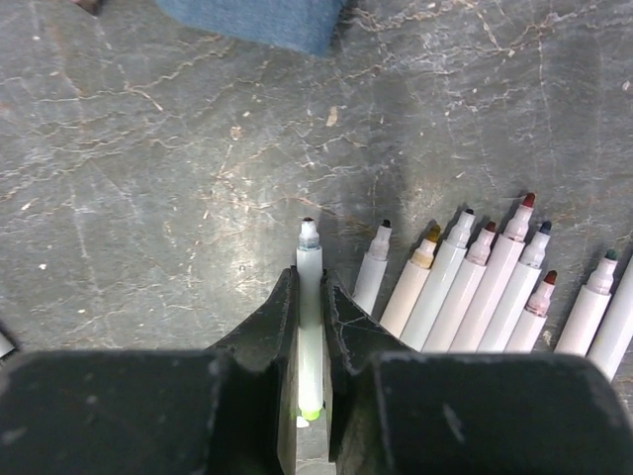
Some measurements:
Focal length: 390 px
Q: So which is further, the point at (88, 343) or the point at (407, 253)? Answer in JSON.
A: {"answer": "point at (88, 343)"}
Q: How far into the scene is the point at (407, 308), counting from the camera, in cm? Answer in JSON.
A: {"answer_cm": 15.0}
Q: Range to the point at (134, 149), in cm? Answer in JSON.
A: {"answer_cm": 15.1}
Q: Need depth of the point at (435, 213) from the camera. (Unit: cm) Answer in JSON.
A: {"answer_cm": 14.2}
Q: From where this photo was taken, how far away is the point at (580, 110), in cm? Answer in JSON.
A: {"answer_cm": 12.7}
Q: Find the depth of the point at (393, 106). (Unit: cm) Answer in JSON.
A: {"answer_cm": 13.4}
